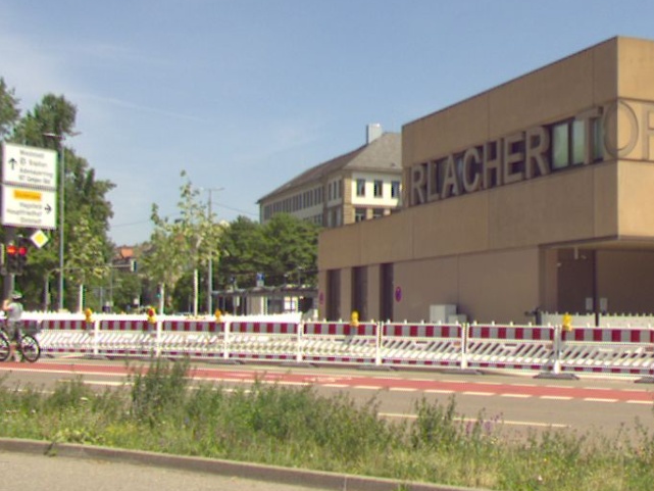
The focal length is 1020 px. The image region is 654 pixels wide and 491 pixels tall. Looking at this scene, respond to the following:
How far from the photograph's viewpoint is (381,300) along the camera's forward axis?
37481 millimetres

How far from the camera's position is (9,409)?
11513 millimetres

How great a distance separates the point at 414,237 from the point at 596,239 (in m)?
10.8

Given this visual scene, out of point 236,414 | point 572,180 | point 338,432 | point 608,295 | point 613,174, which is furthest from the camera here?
point 608,295

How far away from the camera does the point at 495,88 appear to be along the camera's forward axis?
95.7 ft

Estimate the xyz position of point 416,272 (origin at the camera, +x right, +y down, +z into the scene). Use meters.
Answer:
(3.10, 0.88, 34.31)

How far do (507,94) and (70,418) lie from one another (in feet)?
67.7

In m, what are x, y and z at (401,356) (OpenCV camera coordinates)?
(2.01, 2.83, 26.56)

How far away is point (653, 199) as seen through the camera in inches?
938

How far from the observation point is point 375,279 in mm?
37792

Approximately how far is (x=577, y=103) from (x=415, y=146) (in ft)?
32.6

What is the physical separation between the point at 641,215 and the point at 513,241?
16.2 feet

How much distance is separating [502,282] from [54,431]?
20372mm

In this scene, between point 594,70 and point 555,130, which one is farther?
point 555,130

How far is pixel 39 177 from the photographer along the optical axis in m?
31.8

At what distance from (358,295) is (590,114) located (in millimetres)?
17198

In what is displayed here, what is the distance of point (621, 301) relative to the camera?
90.4 ft

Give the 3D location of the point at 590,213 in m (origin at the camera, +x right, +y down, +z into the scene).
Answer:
(6.51, -0.76, 24.63)

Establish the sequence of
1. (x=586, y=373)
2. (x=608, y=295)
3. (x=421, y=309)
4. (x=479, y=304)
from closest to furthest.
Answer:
(x=586, y=373)
(x=608, y=295)
(x=479, y=304)
(x=421, y=309)

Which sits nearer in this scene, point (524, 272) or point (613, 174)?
point (613, 174)

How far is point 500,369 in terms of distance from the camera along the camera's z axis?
21243mm

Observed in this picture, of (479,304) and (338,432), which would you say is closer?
(338,432)

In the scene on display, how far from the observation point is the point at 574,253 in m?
26.8
